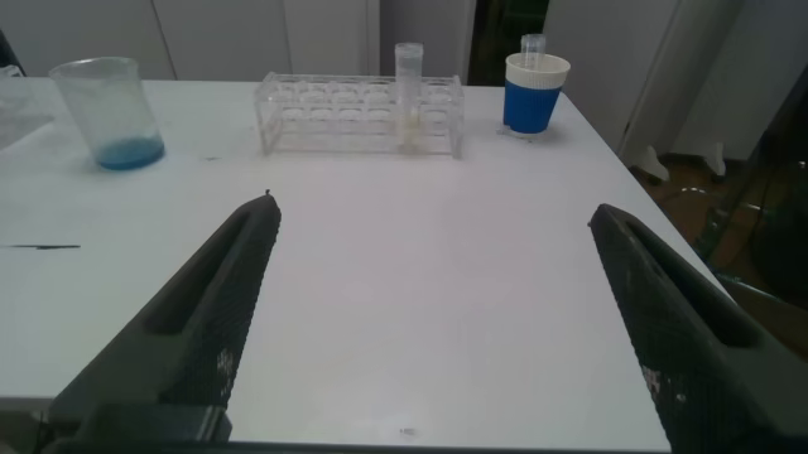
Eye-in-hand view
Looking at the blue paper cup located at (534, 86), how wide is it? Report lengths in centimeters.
6.4 centimeters

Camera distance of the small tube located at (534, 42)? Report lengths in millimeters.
519 millimeters

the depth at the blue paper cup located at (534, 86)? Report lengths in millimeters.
492 millimeters

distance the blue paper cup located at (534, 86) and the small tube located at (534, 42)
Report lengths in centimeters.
7.2 centimeters

